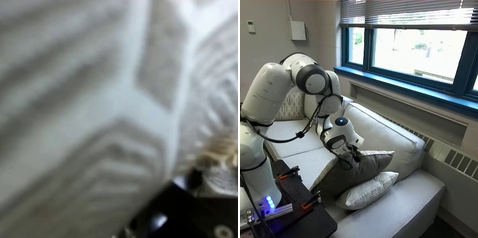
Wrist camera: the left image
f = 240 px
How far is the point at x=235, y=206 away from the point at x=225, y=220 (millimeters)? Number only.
19
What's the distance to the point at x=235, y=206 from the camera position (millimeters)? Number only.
85
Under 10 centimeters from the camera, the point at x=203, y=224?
yes
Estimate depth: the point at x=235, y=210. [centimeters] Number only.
8.3
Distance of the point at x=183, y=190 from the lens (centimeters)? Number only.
8.7
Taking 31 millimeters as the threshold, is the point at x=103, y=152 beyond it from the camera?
yes
